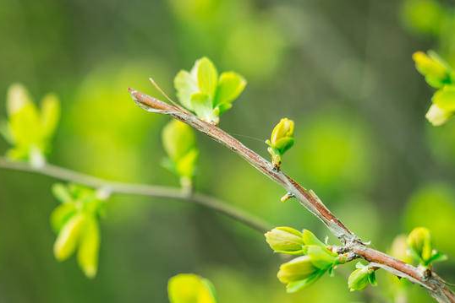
How long would a straight line from the leaf pair at [78, 225] to the thin twig at [139, 192] be? Use a full sentence.
The leaf pair at [78, 225] and the thin twig at [139, 192] sit about 11 millimeters from each other.
what depth is the leaf pair at [78, 225] at
Tell me briefly.
The depth of the leaf pair at [78, 225] is 183 millimeters.
The thin twig at [139, 192] closer than 500 millimeters to the lens? Answer yes or no.
yes
What's the range from the camera to pixel [75, 207]? Tell me briefly.
The depth of pixel [75, 207] is 185 millimeters.
